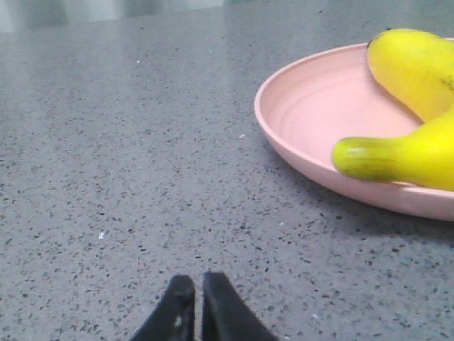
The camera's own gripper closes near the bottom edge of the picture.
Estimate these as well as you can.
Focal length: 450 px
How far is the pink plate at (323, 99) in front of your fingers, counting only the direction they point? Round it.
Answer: 0.21 m
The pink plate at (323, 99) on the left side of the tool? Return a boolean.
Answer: false
